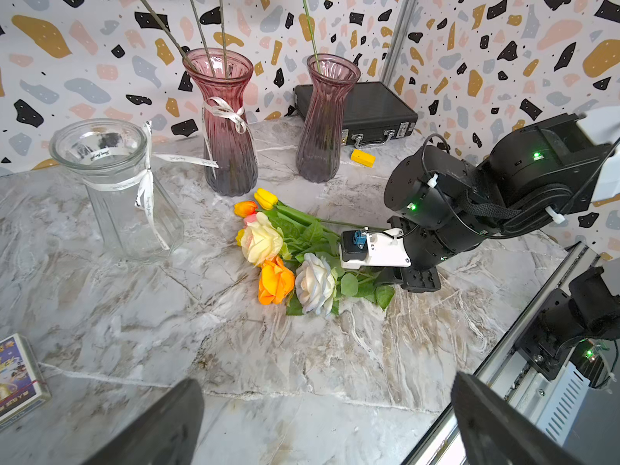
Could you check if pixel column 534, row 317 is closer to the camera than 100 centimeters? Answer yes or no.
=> Yes.
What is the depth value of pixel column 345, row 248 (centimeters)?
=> 32.3 centimeters.
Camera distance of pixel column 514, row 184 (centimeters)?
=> Looks like 23.0 centimeters.
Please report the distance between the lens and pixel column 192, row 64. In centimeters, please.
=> Its depth is about 38.0 centimeters.
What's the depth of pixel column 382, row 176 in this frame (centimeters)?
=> Pixel column 382, row 176 sits about 65.2 centimeters away.
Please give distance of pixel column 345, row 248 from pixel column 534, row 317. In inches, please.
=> Estimated: 16.9 inches.
